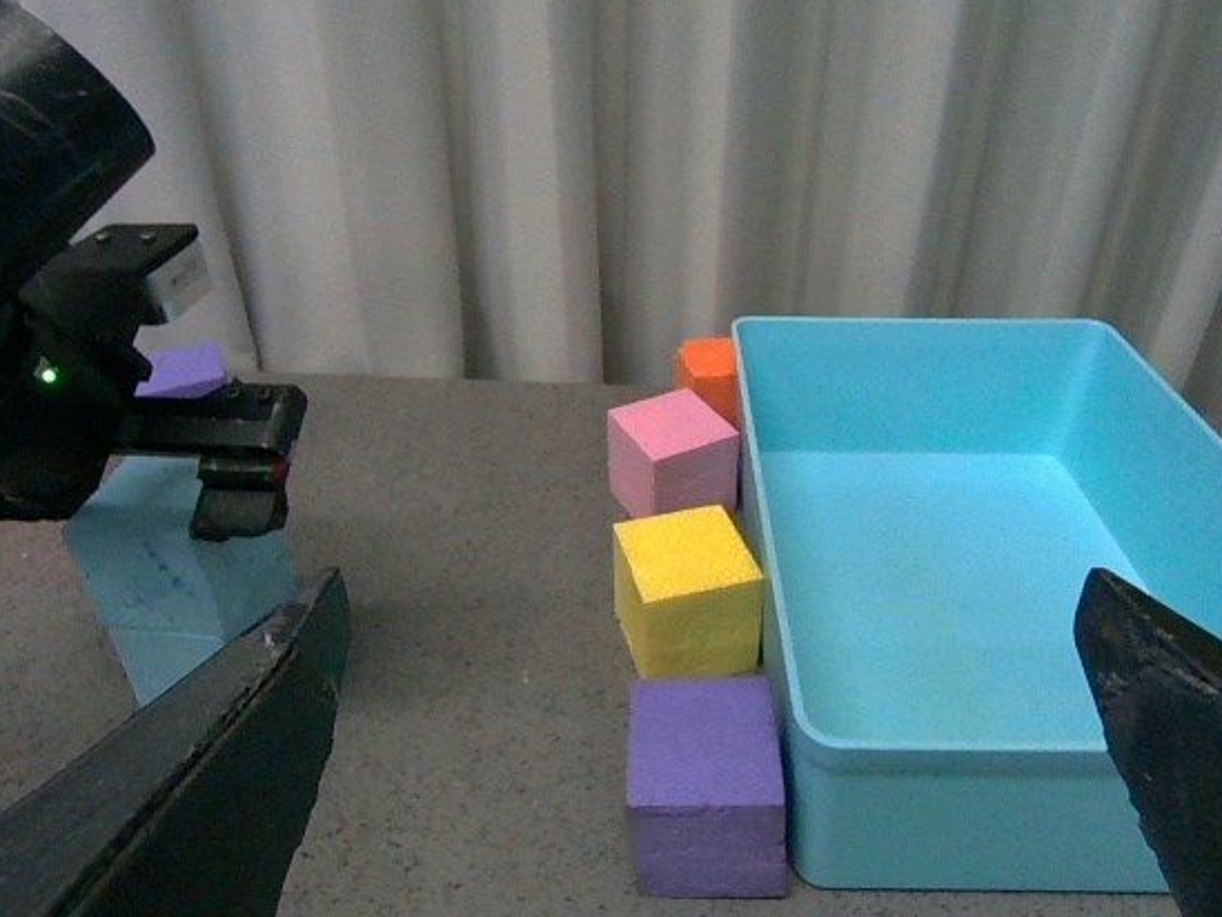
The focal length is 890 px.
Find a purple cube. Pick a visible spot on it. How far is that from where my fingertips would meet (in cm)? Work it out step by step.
Where the fingertips would meet: pixel (692, 592), depth ≈ 10.0 cm
Purple cube: pixel (702, 748), depth ≈ 33.4 cm
Forward = object depth − fingertip depth = 33.4 − 10.0 = 23.4 cm
Right of the fingertips ≈ 2.2 cm
Down from the fingertips ≈ 11.2 cm
Straight-line distance = √(forward² + right² + down²) = √(23.4² + 2.2² + 11.2²) = 26.0 cm
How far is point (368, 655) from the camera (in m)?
0.45
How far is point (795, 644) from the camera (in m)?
0.45
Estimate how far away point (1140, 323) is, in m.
0.68
